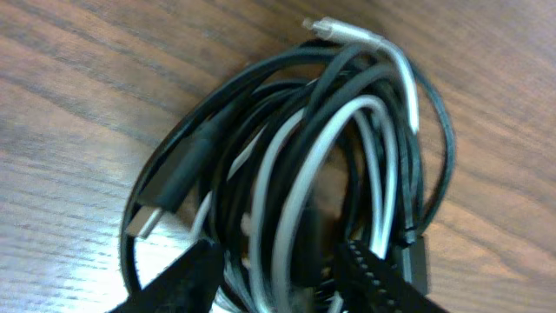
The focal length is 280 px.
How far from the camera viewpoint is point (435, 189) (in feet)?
0.490

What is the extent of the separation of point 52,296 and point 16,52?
9.0cm

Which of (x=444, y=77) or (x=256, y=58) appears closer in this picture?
(x=256, y=58)

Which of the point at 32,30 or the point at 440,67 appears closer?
the point at 32,30

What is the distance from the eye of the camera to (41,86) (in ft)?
0.319

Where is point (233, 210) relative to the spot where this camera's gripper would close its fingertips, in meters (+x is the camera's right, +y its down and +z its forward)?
(-0.016, -0.015, 0.005)

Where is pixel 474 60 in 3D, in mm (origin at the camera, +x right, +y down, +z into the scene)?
(101, -50, 144)

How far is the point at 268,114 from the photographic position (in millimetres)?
109

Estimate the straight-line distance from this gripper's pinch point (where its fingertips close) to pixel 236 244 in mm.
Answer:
15

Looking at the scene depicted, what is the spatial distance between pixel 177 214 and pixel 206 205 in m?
0.018

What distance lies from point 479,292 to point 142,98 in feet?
0.701

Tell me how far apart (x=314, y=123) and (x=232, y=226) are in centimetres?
4.6

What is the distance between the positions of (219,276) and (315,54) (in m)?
0.085

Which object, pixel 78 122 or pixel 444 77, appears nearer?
pixel 78 122

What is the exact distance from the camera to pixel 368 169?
12.4cm

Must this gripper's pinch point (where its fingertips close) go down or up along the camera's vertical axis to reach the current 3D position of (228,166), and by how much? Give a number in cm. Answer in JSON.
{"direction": "up", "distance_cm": 3.0}

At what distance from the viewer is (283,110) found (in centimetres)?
10.0

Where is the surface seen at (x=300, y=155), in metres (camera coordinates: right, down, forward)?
(0.006, -0.001, 0.089)

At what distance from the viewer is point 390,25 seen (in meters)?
0.129

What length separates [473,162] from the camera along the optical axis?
0.506 ft

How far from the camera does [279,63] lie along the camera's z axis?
0.108m

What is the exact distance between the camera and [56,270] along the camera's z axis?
0.351 ft

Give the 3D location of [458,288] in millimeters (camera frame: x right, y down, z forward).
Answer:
(106, 78, 166)

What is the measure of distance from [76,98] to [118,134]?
0.018 meters

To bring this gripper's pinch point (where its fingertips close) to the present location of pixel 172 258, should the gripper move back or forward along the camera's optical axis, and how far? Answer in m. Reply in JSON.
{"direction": "forward", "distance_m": 0.022}
